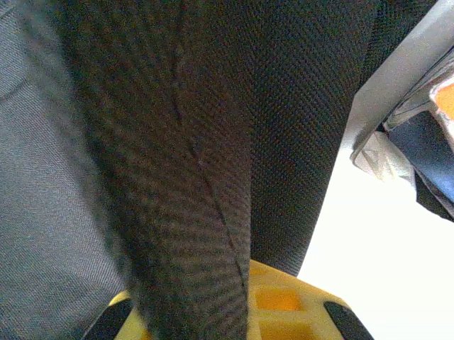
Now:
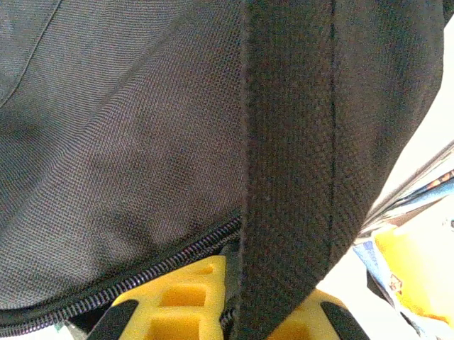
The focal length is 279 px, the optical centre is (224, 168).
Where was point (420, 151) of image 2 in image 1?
out of view
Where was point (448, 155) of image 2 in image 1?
out of view
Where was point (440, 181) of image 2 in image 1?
out of view
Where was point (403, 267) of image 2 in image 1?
out of view
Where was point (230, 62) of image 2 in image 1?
out of view
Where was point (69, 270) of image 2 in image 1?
out of view
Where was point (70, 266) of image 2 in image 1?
out of view
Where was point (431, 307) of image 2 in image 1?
out of view
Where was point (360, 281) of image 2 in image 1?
[401, 197]
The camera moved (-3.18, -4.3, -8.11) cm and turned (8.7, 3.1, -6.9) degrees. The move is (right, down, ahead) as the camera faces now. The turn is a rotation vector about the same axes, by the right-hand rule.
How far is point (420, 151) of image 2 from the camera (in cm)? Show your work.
Same point in image 1: out of view, so can't triangulate
Depth by eye ≈ 17.4 cm
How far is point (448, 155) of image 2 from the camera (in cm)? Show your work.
Same point in image 1: out of view, so can't triangulate
Depth by eye ≈ 16.6 cm
